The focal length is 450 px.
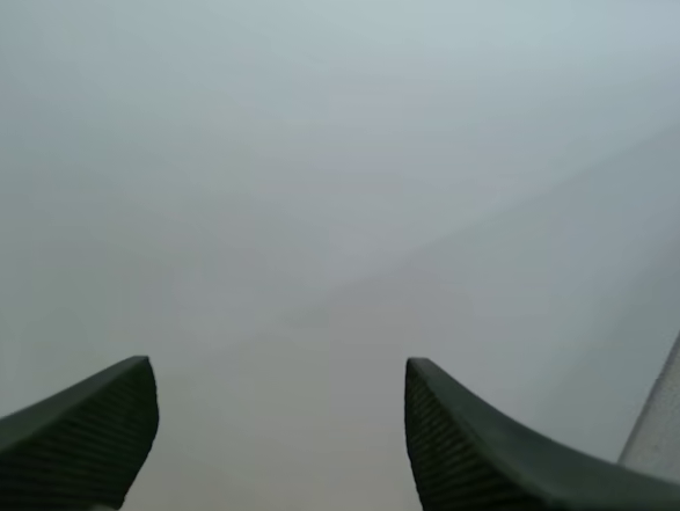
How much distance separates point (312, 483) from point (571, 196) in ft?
1.288

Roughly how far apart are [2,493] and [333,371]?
383 millimetres

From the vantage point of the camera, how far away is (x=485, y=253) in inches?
15.88

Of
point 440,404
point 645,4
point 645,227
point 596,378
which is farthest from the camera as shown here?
point 596,378

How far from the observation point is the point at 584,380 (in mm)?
469

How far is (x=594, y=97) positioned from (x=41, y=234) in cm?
46.6

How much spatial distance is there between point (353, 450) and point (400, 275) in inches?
8.14

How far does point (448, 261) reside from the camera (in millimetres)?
403

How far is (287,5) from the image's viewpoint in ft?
1.052

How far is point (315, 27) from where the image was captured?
0.326 metres

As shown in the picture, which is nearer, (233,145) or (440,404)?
(440,404)

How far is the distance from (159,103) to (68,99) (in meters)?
0.067

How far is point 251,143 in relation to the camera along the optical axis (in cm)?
35.1

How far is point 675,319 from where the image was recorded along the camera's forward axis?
44.9 centimetres

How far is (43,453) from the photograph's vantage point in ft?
0.238

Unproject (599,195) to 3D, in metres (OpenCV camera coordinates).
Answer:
(0.226, -0.053, 0.392)

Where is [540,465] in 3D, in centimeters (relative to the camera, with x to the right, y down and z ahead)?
(2.8, 3.0, 6.3)

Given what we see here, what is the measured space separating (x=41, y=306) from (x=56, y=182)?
11.8 cm

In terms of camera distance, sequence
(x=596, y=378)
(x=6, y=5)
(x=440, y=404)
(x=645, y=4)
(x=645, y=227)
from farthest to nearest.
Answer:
1. (x=596, y=378)
2. (x=645, y=227)
3. (x=645, y=4)
4. (x=6, y=5)
5. (x=440, y=404)

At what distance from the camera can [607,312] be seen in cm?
43.9

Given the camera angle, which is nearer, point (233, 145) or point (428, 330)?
point (233, 145)

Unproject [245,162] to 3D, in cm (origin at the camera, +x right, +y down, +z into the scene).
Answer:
(-7.6, -7.4, 35.6)

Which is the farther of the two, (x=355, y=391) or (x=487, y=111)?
(x=355, y=391)
